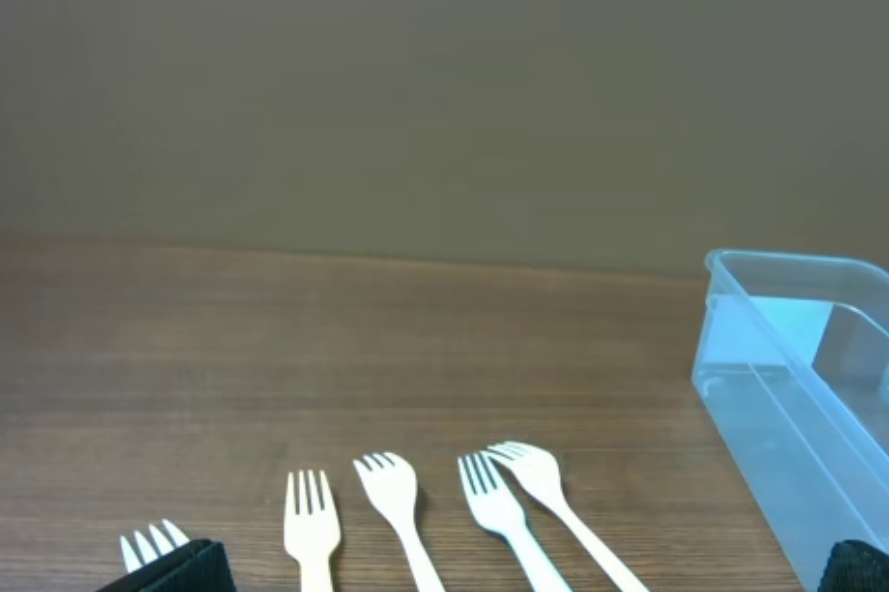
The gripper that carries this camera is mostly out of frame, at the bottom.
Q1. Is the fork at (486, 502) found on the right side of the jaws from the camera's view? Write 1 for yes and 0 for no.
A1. 0

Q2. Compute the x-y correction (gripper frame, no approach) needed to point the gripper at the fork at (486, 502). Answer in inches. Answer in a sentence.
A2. Go 1.0 inches left and 5.9 inches down.

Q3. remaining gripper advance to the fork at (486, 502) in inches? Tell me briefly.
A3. 7.7 inches from the fingertips.

